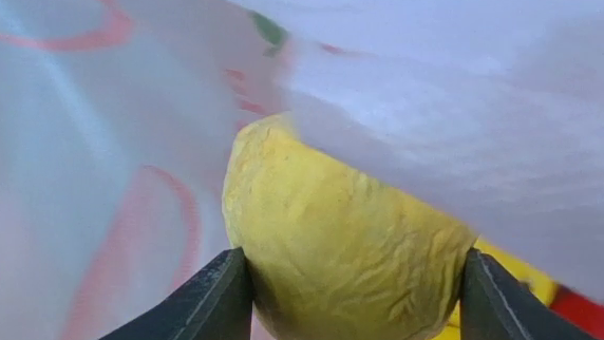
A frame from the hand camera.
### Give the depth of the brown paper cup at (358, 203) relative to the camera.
No brown paper cup in view, so I can't say.

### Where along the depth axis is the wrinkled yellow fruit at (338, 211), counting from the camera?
about 13.1 centimetres

